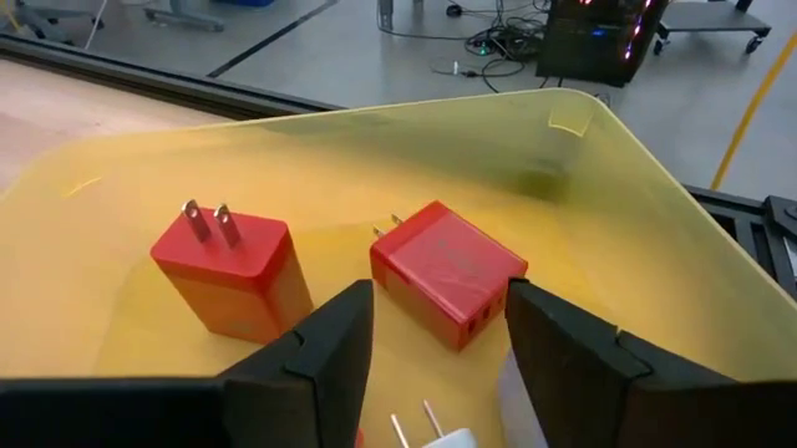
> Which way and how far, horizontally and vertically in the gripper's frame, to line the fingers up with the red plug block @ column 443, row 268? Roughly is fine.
1 cm to the right / 2 cm down
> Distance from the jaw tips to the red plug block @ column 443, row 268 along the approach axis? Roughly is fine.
approximately 6 cm
